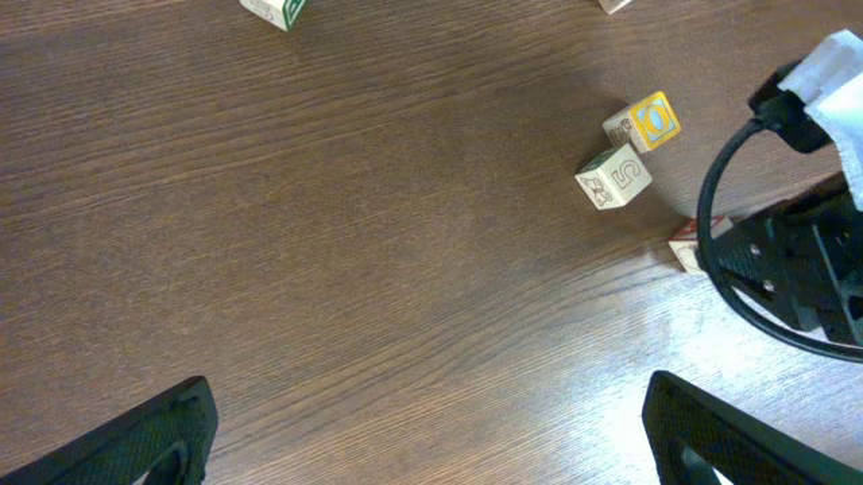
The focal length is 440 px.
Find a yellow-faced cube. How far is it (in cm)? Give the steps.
Location: (645, 125)
Edges: (630, 105), (654, 147)
Size in the image = √((654 − 630)² + (147 − 105)²) = 48 px
True size ≈ 3.2 cm
Distance from the camera = focal length × true size ÷ size in the image = 440 × 3.2 ÷ 48 = 29.3 cm
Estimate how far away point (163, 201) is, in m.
0.258
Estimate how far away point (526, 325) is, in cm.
29.9
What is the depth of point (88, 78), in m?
0.252
